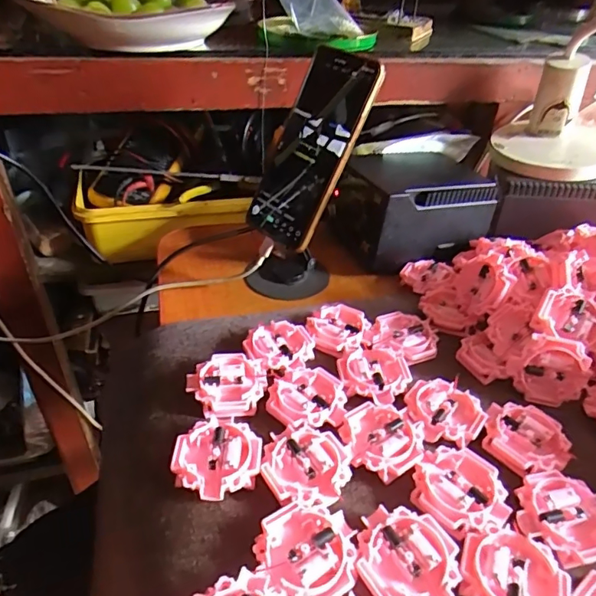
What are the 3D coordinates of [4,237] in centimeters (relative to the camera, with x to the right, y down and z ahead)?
(-31.1, -6.4, 52.0)

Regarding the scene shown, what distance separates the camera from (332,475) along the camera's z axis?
294 millimetres

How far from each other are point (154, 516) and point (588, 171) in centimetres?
51.6

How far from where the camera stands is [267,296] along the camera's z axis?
469mm

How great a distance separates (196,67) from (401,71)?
0.730 feet

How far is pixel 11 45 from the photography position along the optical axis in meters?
0.44

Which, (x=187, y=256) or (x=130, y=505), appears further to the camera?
(x=187, y=256)

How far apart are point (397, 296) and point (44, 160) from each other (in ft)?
1.70

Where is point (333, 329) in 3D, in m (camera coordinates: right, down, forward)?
(0.029, 0.025, 0.401)

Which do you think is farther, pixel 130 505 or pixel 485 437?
pixel 485 437

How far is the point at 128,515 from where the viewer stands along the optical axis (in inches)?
11.47

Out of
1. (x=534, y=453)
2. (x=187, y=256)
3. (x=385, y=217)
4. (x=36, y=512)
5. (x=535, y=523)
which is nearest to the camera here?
(x=535, y=523)

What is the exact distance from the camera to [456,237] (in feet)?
1.68

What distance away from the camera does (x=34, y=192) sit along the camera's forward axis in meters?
0.59

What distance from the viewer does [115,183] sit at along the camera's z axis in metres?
0.59

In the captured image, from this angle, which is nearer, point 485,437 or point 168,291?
point 485,437

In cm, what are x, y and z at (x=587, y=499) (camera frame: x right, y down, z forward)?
(17.1, 12.0, 29.1)

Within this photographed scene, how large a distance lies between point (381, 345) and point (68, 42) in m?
0.39

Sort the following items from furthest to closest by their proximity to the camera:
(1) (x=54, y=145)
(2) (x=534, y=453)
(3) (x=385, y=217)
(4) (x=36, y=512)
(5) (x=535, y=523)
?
(4) (x=36, y=512)
(1) (x=54, y=145)
(3) (x=385, y=217)
(2) (x=534, y=453)
(5) (x=535, y=523)

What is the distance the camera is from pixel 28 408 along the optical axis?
0.89 metres

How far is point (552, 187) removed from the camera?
0.52 meters

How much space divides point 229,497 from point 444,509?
124 millimetres

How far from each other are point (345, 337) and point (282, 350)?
5.4cm
